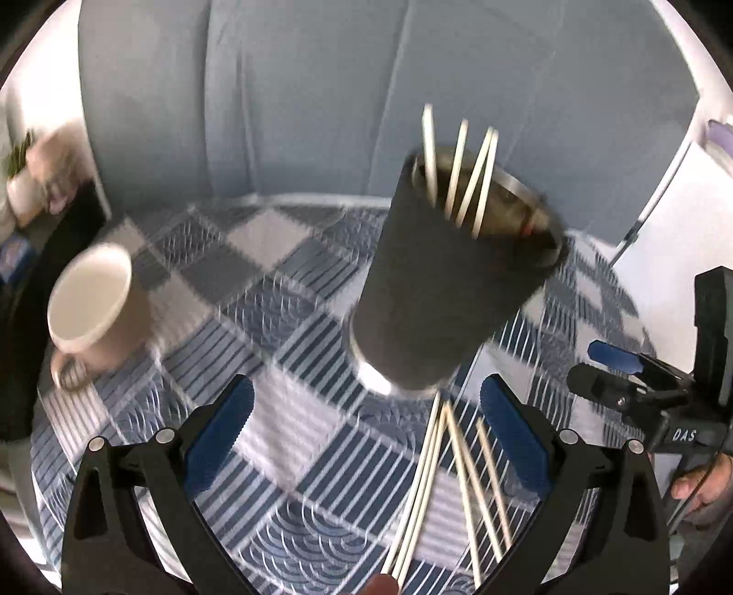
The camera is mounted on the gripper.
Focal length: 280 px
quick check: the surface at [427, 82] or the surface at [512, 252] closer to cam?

The surface at [512, 252] is nearer.

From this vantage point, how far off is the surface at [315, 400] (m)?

Estimated at 0.211 metres.

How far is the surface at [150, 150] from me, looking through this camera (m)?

About 0.232 metres.

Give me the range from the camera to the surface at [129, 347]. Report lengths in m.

Somewhere near 0.171 metres.

